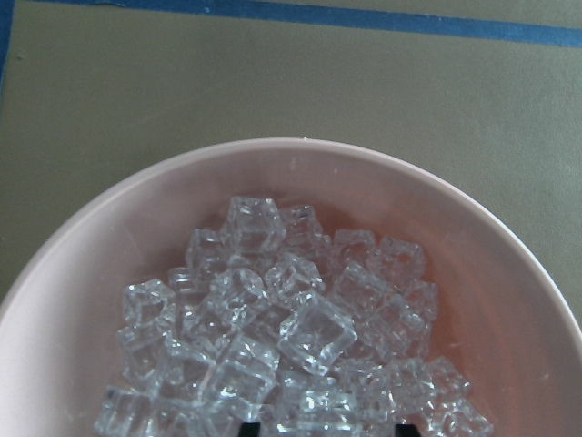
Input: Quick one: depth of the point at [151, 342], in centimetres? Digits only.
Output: 18.5
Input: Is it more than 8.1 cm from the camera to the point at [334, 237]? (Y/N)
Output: Y
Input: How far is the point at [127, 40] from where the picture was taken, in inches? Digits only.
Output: 9.1
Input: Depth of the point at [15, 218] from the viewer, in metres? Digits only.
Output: 0.231
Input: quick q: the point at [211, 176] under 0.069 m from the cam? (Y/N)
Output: N
